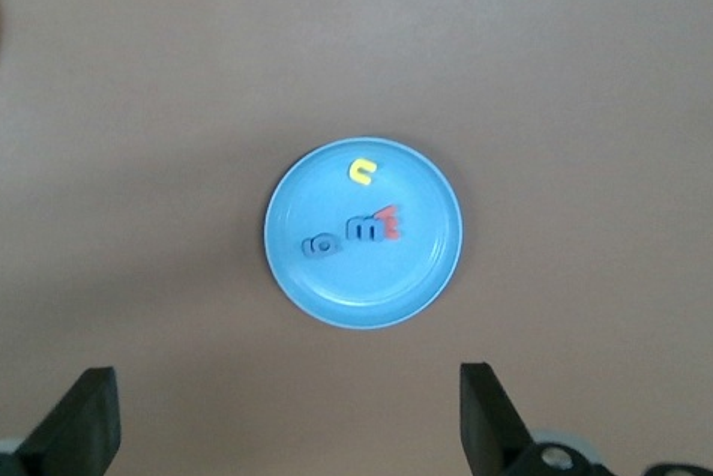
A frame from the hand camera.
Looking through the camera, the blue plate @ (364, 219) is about 60.0 cm away.
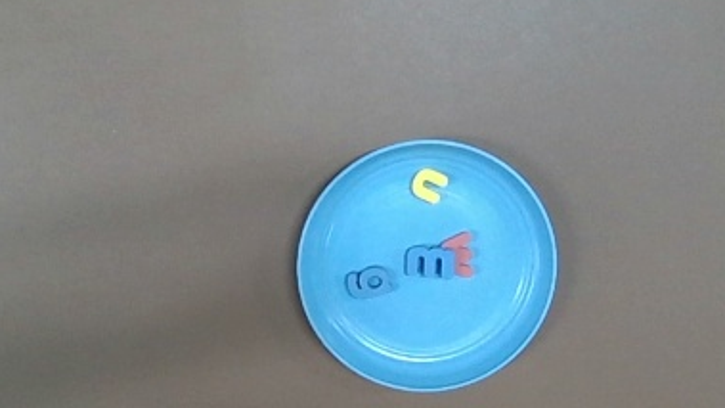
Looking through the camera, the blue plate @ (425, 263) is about 58.3 cm away.
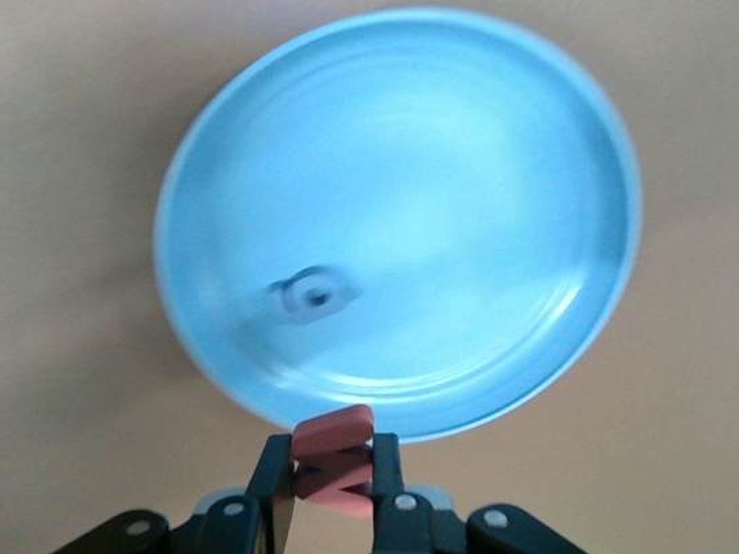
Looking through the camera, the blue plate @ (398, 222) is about 23.1 cm away.
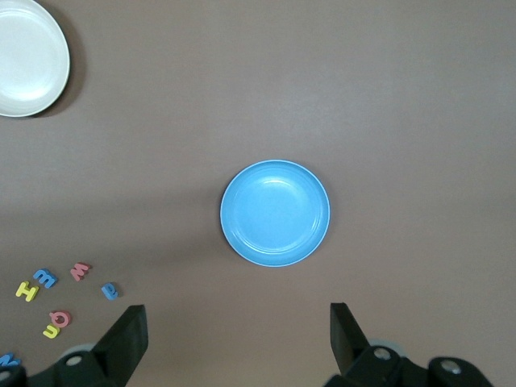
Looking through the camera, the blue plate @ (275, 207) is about 58.2 cm away.
